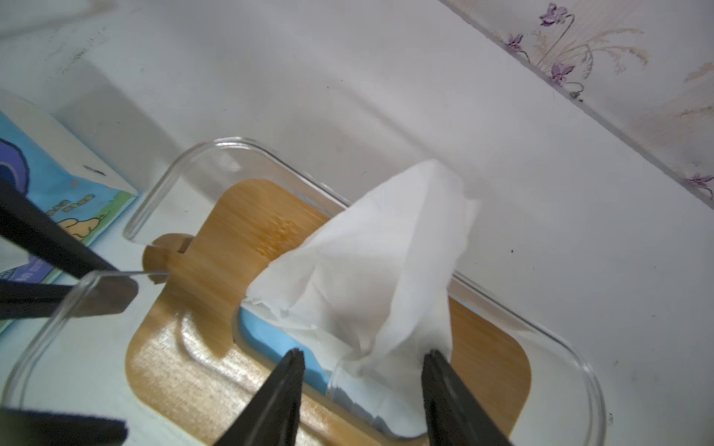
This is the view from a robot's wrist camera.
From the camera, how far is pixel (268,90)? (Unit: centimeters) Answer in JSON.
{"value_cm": 22}
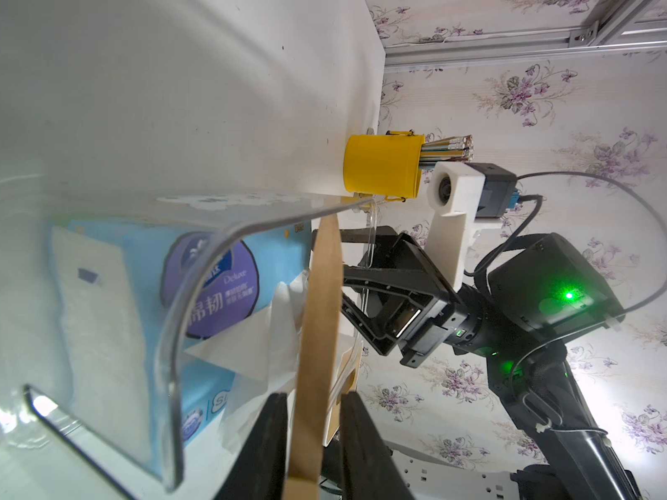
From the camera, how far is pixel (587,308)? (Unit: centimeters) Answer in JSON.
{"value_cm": 23}
